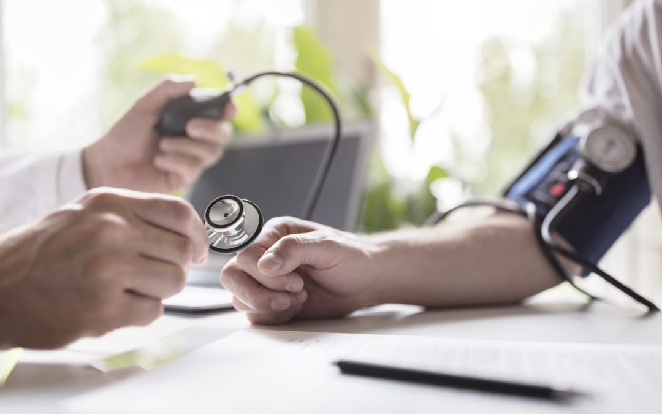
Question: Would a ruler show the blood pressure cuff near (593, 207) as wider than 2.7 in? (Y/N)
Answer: Y

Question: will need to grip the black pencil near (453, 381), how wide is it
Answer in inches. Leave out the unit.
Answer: 0.3

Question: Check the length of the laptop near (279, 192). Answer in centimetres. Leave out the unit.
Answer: 36.6

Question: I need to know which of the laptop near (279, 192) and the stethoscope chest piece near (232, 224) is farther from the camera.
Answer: laptop

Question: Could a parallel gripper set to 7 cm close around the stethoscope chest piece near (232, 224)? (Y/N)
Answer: Y

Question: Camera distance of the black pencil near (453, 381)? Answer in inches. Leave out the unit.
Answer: 19.1

